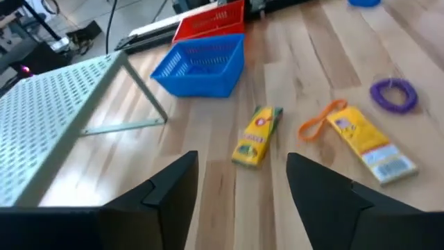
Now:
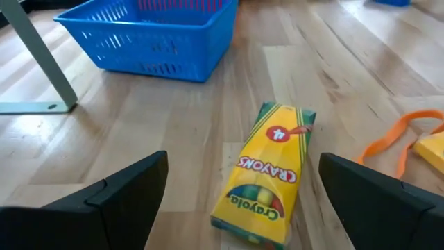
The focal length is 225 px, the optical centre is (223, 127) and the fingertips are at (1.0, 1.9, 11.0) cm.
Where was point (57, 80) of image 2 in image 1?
[156, 108]
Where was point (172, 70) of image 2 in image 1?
[212, 93]
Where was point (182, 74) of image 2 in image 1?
[215, 94]
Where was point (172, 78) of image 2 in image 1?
[211, 96]
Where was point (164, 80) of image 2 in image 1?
[207, 97]
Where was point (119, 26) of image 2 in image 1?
[180, 78]
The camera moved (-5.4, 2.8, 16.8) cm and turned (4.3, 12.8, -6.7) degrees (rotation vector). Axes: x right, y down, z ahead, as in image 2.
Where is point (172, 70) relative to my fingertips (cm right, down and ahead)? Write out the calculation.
Same point in image 1: (212, 93)
Lens distortion: small
Corrected for the turn = (212, 93) rotated by (-4.3, -12.8, 6.7) degrees = (164, 105)
Parallax in y = 105 - 70 = 35 px
Pixels from centre = 105 - 127 = -22 px
Depth = (focal length * move down - pixels from centre * move ahead) / parallax = (225 * 2.8 - (-22) * 16.8) / 35 = (630 - (-369.6)) / 35 = 999.6 / 35 = 28.6 cm
Right of the camera = (x - centre x) * depth / focal length = (172 - 223) * 28.6 / 225 = -6.5 cm
Down from the camera = (y - centre y) * depth / focal length = (70 - 127) * 28.6 / 225 = -7.2 cm
From the fingertips = (right, down, depth) - fingertips = (-6.5, -7.2, 28.6) - (1.0, 1.9, 11.0) = (-7.5, -9.1, 17.6) cm
If I closed now, would that point be between the fingertips? no
